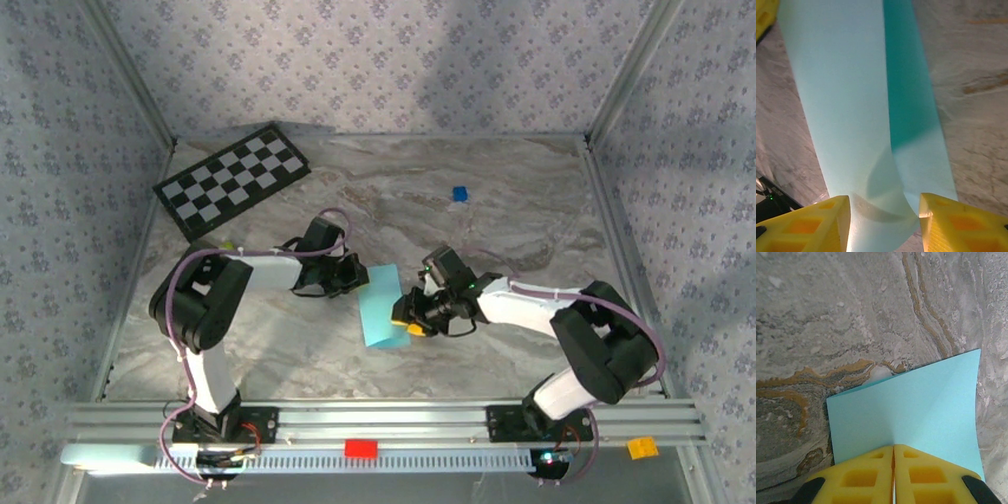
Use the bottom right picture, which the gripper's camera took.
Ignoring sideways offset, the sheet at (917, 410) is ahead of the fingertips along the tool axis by 13 mm.
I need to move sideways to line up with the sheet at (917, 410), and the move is 12 mm right.
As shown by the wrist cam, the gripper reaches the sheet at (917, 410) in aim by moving up.
